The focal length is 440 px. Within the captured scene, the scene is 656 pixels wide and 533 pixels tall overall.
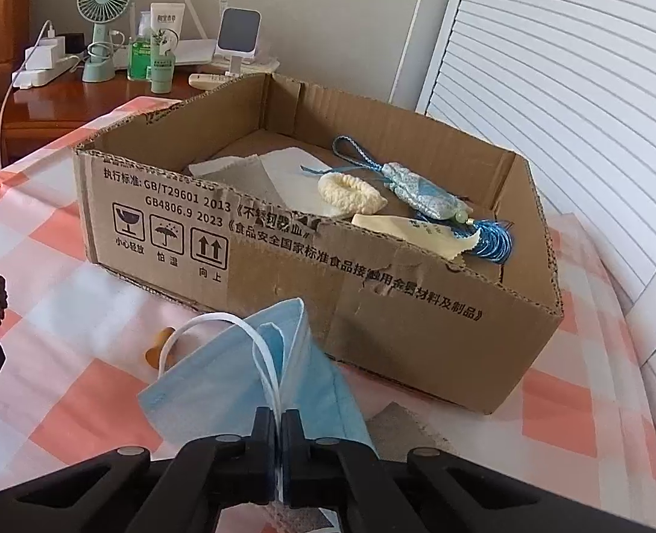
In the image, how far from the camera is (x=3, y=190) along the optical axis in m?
0.28

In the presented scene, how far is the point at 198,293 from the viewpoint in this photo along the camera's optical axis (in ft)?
0.76

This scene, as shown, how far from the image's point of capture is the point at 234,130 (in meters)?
0.38

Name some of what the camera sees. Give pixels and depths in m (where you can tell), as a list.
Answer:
- box [353,288]: 0.199 m
- cream hair tie [350,192]
- blue tasselled pouch [419,195]: 0.338 m
- blue face mask [233,384]: 0.138 m

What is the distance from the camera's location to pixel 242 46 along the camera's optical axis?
676 mm

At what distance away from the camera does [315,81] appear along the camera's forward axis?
97.2 cm

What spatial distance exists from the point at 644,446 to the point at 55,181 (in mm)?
475

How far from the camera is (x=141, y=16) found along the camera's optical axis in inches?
25.27

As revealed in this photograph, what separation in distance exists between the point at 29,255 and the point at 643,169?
565mm

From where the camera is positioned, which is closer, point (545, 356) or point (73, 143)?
point (545, 356)

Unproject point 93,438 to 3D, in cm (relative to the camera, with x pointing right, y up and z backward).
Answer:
(-10.1, -7.3, -16.5)

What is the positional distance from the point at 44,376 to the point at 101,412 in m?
0.04

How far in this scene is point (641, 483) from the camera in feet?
0.67

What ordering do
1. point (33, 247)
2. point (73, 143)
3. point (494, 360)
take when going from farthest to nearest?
1. point (73, 143)
2. point (33, 247)
3. point (494, 360)

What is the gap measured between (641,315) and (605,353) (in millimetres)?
98

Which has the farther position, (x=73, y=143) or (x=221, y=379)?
(x=73, y=143)

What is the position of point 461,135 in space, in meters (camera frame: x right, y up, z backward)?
(0.122, 0.119, -0.383)

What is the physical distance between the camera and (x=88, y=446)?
0.529ft
